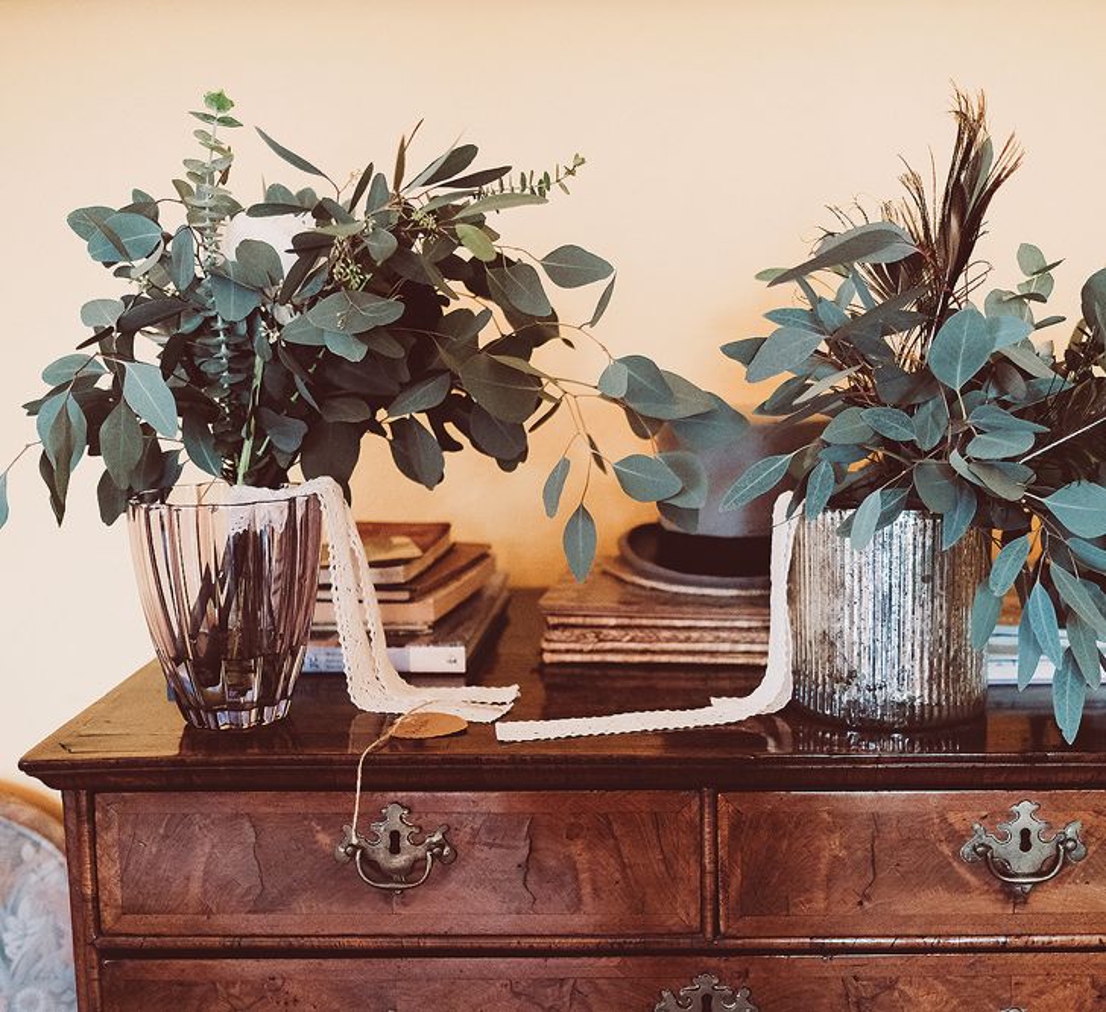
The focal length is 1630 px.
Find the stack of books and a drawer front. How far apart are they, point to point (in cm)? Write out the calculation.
Stack of books: at (650, 623), depth ≈ 133.5 cm
Drawer front: at (456, 897), depth ≈ 119.0 cm
Gap across the image ≈ 24.1 cm
Depth gap = 133.5 − 119.0 = 14.5 cm
Straight-line distance = √(gap across the image² + depth gap²) = √(24.1² + 14.5²) = 28.1 cm
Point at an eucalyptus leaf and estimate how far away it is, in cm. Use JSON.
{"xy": [854, 249], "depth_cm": 112.1}
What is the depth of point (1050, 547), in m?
1.121
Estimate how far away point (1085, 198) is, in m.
1.585
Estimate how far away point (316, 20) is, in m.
1.602
